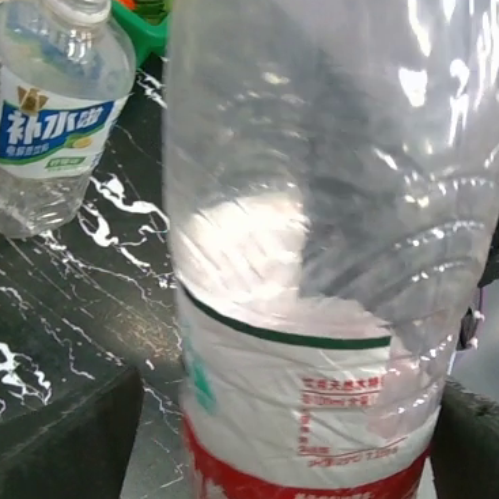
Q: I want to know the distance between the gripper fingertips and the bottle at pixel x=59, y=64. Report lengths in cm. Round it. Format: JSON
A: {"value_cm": 21}
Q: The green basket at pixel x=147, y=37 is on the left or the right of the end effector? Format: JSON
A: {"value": "left"}
